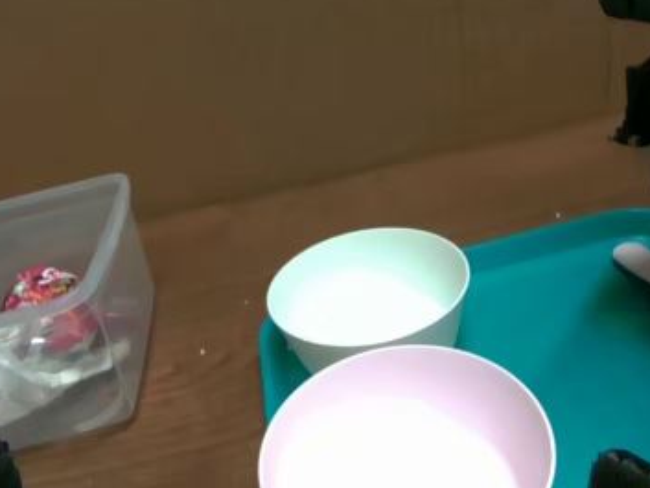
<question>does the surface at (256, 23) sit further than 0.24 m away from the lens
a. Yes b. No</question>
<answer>a</answer>
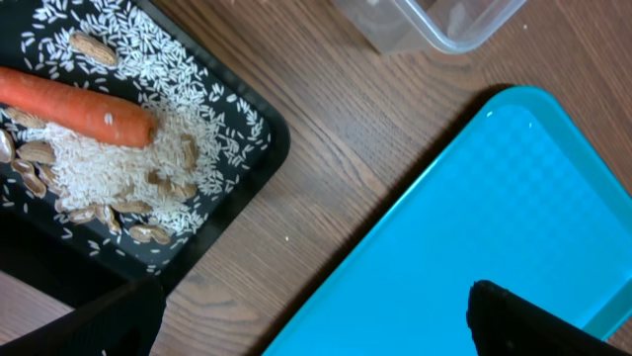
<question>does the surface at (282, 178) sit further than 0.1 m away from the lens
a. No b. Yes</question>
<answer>b</answer>
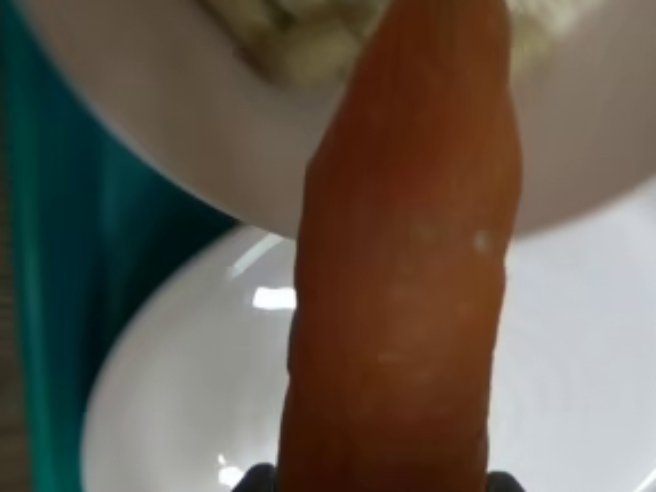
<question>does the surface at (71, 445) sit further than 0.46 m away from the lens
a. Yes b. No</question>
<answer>b</answer>
